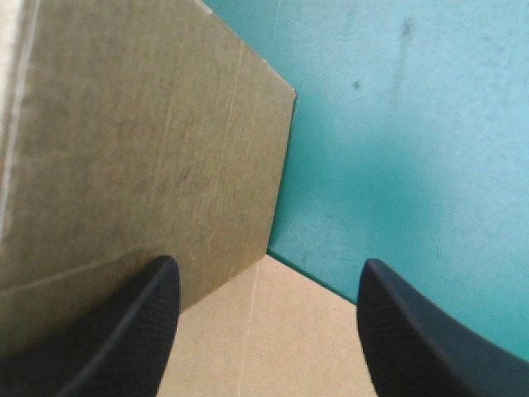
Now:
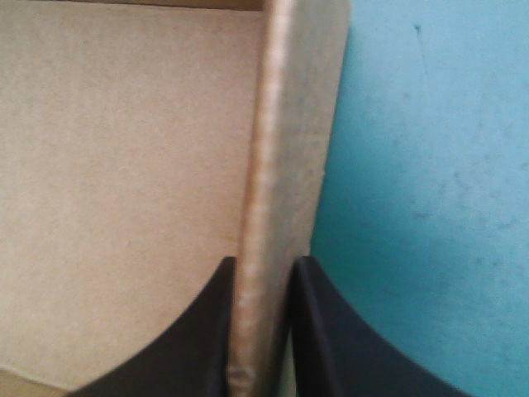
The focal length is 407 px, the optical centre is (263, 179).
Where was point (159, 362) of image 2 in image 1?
on the gripper
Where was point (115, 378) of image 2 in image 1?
on the gripper
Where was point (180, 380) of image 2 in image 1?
on the gripper
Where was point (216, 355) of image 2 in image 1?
on the gripper
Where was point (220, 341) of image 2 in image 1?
on the gripper
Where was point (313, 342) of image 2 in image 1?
on the gripper
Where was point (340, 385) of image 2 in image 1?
on the gripper
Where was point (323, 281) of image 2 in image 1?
on the gripper
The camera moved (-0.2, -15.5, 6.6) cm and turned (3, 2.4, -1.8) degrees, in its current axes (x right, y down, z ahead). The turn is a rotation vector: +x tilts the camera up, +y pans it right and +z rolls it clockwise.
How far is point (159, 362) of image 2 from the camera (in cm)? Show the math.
Same point in image 1: it moves with the camera, so can't triangulate
Estimated depth ≈ 6.8 cm
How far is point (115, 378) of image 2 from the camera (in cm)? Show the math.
Same point in image 1: it moves with the camera, so can't triangulate
Estimated depth ≈ 6.3 cm
